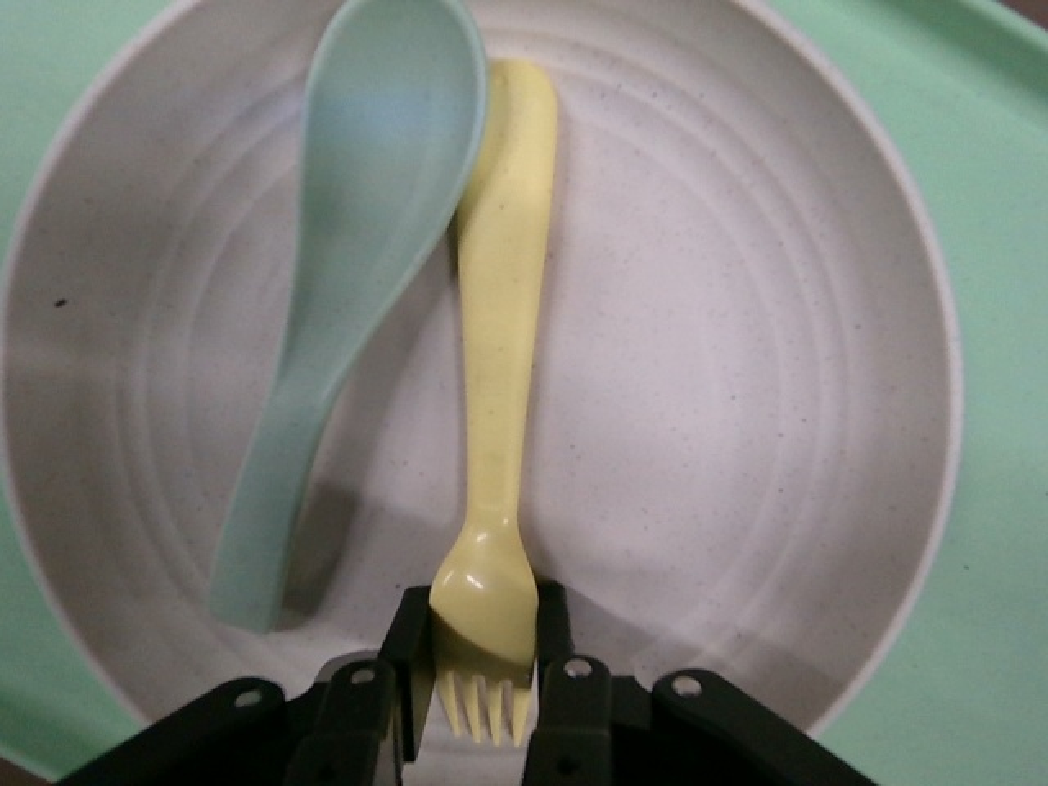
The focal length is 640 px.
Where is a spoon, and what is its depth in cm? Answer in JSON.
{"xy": [398, 77], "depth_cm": 13.0}
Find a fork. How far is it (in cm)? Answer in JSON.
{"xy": [482, 596], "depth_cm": 14.4}
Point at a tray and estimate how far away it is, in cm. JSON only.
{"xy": [952, 711], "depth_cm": 15.9}
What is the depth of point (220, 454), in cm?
15.5
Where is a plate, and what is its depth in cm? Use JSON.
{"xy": [744, 438], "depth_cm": 15.1}
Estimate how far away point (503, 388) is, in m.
0.140
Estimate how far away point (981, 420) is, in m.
0.149
